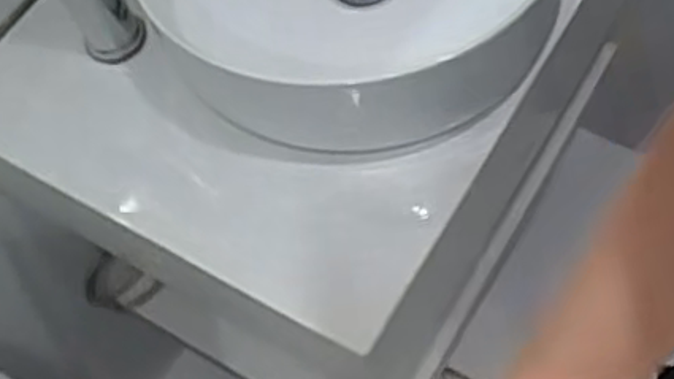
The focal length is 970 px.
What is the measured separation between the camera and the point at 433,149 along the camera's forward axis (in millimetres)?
772

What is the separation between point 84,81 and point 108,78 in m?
0.02

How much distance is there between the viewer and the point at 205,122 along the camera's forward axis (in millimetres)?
808

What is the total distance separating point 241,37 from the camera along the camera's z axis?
0.80 metres

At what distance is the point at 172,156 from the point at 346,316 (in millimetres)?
205

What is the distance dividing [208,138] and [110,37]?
0.13 m

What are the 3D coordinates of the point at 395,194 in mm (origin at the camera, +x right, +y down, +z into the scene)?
(47, 3, 772)

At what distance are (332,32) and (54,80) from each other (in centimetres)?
24.4

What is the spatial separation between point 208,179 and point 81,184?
0.343ft

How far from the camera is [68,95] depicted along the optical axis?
858 millimetres

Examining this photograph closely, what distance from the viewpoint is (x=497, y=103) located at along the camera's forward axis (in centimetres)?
76.9

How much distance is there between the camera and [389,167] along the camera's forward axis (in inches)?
30.53

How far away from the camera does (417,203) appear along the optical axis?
2.517 ft

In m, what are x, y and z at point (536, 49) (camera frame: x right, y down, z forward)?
(0.159, -0.111, 0.756)

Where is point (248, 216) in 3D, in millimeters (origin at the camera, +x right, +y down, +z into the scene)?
(-67, 20, 768)

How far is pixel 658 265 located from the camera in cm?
41.8

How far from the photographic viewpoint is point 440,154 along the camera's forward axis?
774 millimetres
